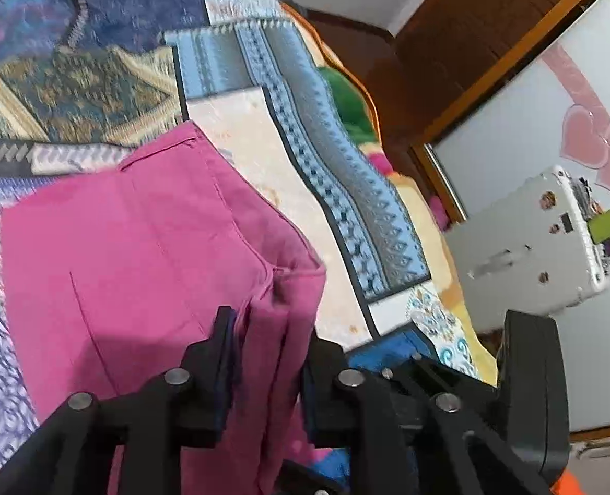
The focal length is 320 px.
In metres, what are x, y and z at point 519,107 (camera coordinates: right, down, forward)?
(0.822, -0.504, 0.919)

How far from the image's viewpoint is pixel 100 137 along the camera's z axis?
0.23 meters

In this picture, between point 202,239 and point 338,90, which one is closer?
point 202,239

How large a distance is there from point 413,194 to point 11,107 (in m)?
0.41

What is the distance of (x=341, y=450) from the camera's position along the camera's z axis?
0.17 metres

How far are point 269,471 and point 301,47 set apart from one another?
46.2cm

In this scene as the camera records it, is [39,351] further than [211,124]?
No

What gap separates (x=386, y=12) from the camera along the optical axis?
5.639ft

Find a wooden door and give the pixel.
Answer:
[500,3]

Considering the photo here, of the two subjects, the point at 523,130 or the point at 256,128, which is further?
the point at 523,130

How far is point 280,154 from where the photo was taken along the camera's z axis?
32.0cm

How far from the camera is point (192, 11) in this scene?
13.98 inches

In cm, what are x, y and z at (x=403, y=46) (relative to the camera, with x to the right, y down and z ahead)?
(72.3, -136.5, 183.0)

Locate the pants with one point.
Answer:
(162, 254)

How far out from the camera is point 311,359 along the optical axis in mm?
85

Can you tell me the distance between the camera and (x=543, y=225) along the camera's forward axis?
2.291 feet

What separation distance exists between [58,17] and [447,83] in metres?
2.01

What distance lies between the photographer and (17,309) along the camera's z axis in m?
0.13

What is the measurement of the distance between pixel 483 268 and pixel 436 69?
1478 millimetres
